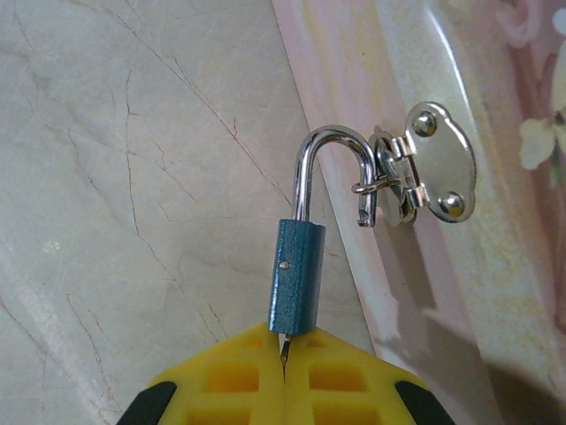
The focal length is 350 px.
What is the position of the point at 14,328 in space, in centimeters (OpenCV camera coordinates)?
(-9.0, 3.9, 11.7)

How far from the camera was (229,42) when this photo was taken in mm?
137

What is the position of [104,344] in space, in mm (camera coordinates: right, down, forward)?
(-61, 46, 122)

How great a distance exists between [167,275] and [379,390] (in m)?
0.088

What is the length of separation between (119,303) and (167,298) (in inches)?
0.65

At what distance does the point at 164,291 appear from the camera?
12.7 centimetres

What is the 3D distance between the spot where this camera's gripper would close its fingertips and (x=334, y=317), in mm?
50

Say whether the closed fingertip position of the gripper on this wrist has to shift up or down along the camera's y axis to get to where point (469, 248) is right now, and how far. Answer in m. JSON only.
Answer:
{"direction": "up", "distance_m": 0.029}

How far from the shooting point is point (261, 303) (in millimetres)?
133

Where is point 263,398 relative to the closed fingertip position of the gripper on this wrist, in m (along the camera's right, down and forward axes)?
(-0.004, -0.003, -0.033)

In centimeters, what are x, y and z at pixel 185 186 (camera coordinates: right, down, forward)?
(-3.5, -1.0, 13.0)

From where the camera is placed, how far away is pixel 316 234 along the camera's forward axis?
80 mm

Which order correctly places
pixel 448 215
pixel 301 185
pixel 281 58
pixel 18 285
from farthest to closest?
pixel 281 58, pixel 18 285, pixel 301 185, pixel 448 215

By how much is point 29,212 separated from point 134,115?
50 mm

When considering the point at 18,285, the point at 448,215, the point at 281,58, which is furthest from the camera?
the point at 281,58

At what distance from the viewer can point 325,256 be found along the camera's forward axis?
13.8 cm

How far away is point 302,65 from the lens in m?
0.122

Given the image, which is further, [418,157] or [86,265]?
[86,265]

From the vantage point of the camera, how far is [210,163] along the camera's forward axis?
133 mm

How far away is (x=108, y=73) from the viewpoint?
12.8 cm

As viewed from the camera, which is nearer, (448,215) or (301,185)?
(448,215)

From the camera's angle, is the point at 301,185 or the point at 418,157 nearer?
the point at 418,157

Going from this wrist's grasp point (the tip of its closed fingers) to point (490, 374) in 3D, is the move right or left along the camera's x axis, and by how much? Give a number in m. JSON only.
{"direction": "right", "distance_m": 0.036}

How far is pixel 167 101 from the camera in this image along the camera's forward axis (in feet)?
0.430

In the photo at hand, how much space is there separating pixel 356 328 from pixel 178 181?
0.091 m

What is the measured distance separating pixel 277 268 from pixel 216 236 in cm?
5.7
